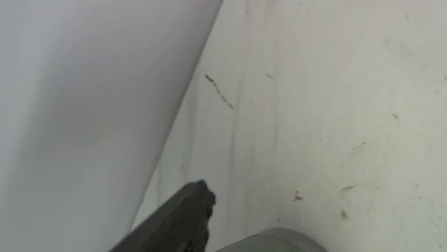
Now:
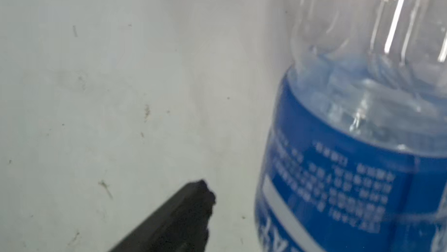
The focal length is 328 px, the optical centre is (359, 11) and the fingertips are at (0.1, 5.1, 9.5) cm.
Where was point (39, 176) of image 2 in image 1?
[348, 98]
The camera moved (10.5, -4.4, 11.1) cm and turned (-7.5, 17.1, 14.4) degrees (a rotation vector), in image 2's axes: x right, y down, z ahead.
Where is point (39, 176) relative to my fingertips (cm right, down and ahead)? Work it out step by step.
Match in image 1: (348, 98)
Lens distortion: small
Corrected for the turn = (348, 98) rotated by (7.5, -17.1, -14.4) degrees = (266, 69)
Parallax in x = 266 - 39 = 227 px
Pixels from centre = 266 - 359 = -93 px
Depth = (focal length * move right - pixels from centre * move ahead) / parallax = (328 * 10.5 - (-93) * 11.1) / 227 = (3444 - (-1032.3)) / 227 = 4476.3 / 227 = 19.7 cm
Right of the camera ≈ -19.3 cm
Down from the camera ≈ 9.3 cm
From the fingertips = (right, down, depth) - fingertips = (-19.3, 9.3, 19.7) - (0.1, 5.1, 9.5) = (-19.4, 4.2, 10.2) cm
Between the fingers? no
